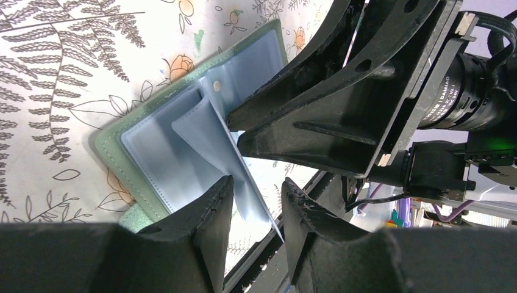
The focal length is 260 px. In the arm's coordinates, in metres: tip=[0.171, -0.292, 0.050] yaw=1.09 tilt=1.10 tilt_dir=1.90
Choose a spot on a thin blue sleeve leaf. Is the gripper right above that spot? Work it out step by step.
Thin blue sleeve leaf: at (207, 134)
Where the gripper would land: (209, 171)
Gap right in the picture: about -0.009 m
Gap up in the picture: about 0.026 m
Picture right, in the arm's axes = (cos(yaw), sin(yaw)) = (cos(1.09), sin(1.09)) = (0.462, 0.887)
Picture up, in the arm's axes = (-sin(yaw), cos(yaw)) = (-0.887, 0.462)
Move = gap right * picture right + gap up * picture up = -0.009 * (0.462, 0.887) + 0.026 * (-0.887, 0.462) = (-0.027, 0.004) m
Target = tip + move = (0.171, -0.292) + (-0.027, 0.004) = (0.144, -0.288) m
Distance to move = sqrt((-0.027)^2 + 0.004^2) = 0.027 m
Lined up (within 0.02 m)? 0.027 >= 0.02, so no
